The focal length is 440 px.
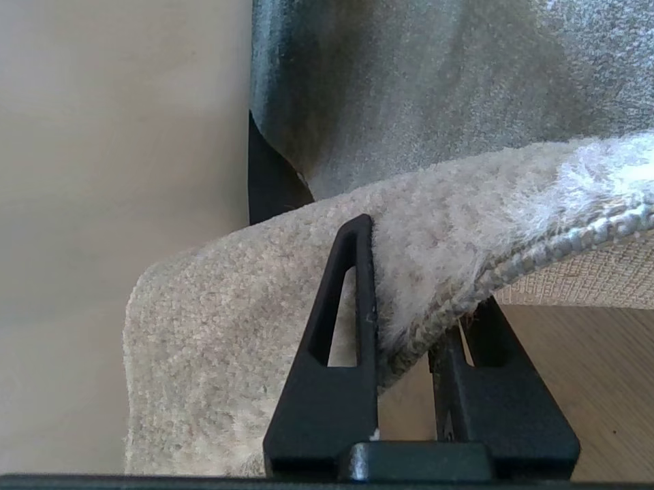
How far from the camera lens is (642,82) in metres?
0.211

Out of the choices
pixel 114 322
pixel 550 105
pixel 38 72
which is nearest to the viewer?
pixel 38 72

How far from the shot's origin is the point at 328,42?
426mm

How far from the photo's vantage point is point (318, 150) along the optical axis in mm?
533

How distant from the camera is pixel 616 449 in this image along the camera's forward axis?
1.041ft

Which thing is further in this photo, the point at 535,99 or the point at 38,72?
the point at 535,99

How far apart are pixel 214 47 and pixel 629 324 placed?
0.308m

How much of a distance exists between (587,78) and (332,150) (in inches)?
12.14

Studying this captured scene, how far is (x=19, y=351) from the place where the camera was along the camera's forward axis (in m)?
0.322

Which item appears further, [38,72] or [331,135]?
[331,135]

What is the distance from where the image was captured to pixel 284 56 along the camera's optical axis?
19.83 inches

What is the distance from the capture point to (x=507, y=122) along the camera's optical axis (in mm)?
291

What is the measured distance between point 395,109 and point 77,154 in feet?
0.823

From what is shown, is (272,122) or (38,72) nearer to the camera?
(38,72)

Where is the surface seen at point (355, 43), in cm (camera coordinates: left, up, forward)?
(-2.6, 18.2, 39.3)

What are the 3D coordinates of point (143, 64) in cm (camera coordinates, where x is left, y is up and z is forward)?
(9.2, 9.1, 22.7)

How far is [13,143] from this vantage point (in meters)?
0.222

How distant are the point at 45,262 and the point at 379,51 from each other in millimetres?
293

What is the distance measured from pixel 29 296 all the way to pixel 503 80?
33.7 centimetres

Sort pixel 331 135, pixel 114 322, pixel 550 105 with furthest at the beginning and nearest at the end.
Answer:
pixel 331 135
pixel 114 322
pixel 550 105

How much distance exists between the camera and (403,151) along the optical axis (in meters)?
0.401

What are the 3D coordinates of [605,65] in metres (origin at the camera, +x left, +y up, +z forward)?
(-0.150, 0.097, 0.223)

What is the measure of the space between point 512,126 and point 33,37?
26.9 cm
